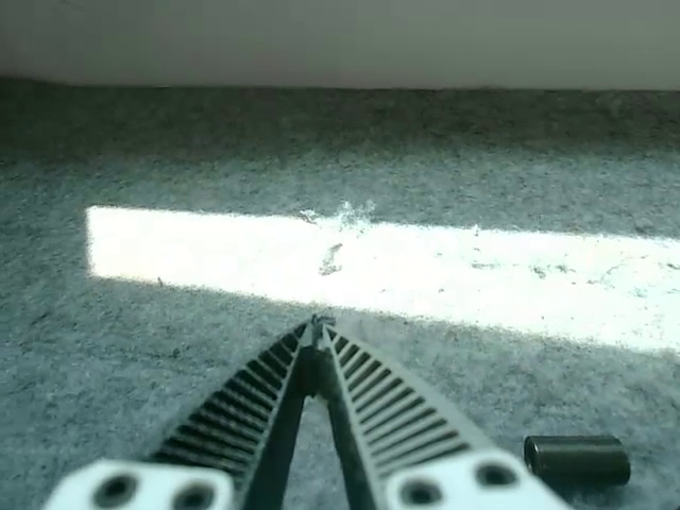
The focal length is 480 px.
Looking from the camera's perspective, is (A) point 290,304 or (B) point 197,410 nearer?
(B) point 197,410

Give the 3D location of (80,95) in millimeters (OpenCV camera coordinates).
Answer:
(-255, -156, 472)

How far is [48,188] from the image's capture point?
1.189 ft

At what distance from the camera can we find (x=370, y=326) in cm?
25.0

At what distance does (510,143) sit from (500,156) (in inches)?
0.72

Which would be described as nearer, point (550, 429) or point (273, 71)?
point (550, 429)

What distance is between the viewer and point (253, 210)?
0.32m

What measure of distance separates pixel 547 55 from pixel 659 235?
0.19 meters

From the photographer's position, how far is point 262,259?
29.1 centimetres

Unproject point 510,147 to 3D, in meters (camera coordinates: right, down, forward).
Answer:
(0.126, -0.079, 0.356)

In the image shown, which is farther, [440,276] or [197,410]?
[440,276]

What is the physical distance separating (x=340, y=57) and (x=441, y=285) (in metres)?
0.26

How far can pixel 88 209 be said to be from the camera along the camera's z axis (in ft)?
1.11

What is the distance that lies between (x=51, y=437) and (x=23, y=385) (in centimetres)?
3.8

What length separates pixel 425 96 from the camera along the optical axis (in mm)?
420

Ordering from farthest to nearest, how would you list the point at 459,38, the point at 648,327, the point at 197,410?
the point at 459,38, the point at 648,327, the point at 197,410

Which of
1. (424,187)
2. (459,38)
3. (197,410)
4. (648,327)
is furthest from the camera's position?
(459,38)

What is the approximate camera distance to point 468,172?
1.108 feet

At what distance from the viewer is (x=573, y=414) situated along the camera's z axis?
0.21m

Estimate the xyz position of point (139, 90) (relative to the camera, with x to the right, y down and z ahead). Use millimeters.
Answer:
(-195, -159, 468)

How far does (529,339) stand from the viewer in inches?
9.35

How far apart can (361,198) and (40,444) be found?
0.733ft

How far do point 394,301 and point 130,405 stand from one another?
5.55 inches
